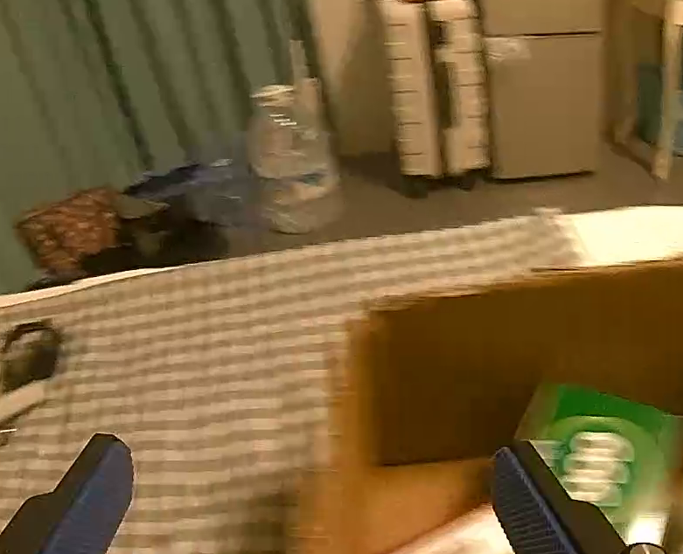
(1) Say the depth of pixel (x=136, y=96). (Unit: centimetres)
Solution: Approximately 201.1 cm.
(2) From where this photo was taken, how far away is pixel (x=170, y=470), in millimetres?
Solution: Approximately 365 mm.
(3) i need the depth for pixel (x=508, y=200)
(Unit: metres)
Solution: Approximately 1.707 m.
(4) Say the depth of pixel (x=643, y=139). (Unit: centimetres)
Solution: Approximately 183.3 cm.
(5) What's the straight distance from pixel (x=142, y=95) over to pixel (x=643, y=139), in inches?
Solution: Approximately 79.0 in.
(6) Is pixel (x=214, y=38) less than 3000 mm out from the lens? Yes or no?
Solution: Yes.
